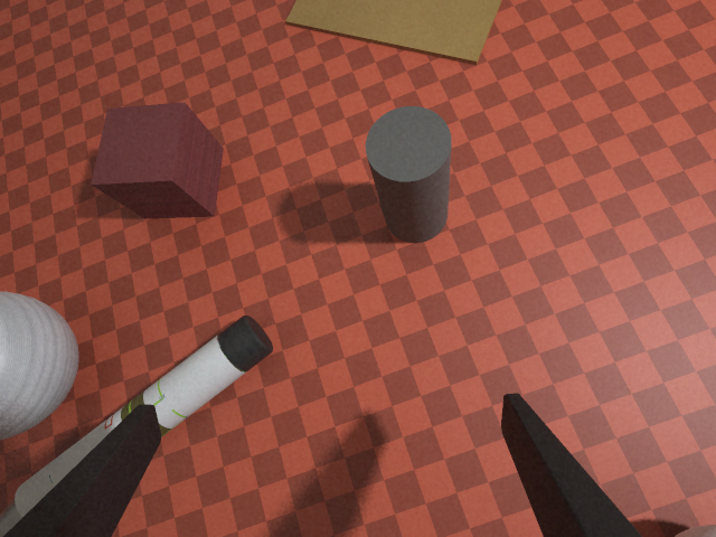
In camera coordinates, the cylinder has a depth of 5.5 in.
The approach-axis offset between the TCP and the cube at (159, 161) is 3.4 in.
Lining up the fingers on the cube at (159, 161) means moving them 2.8 in to the left and 2.1 in up.
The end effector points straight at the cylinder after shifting 0.9 in to the right and 2.2 in up.
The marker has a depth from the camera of 6.7 in.
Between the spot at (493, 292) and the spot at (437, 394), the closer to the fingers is the spot at (437, 394).
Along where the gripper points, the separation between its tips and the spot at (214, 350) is 2.1 in.
